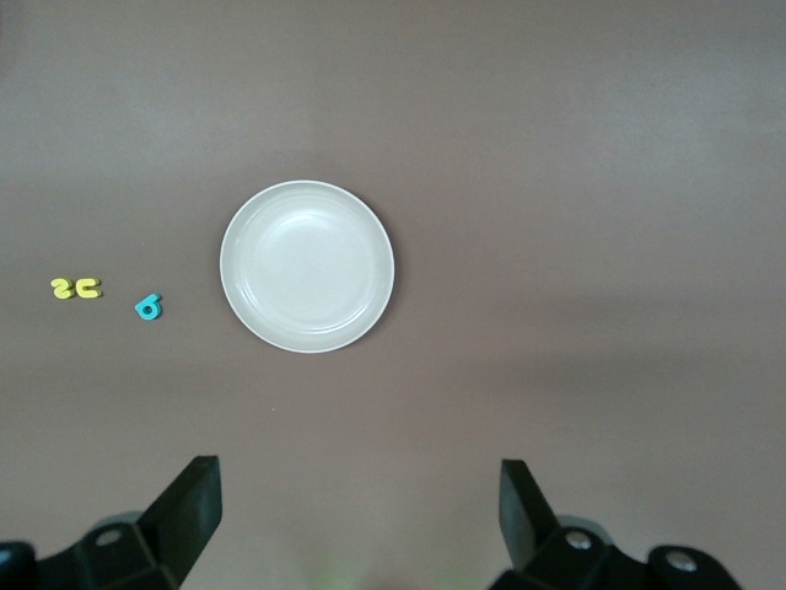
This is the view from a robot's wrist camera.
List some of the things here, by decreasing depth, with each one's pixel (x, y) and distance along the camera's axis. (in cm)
- blue letter: [149, 309], 57.6 cm
- yellow letter: [85, 287], 56.4 cm
- yellow letter: [63, 287], 56.2 cm
- white plate: [306, 266], 55.9 cm

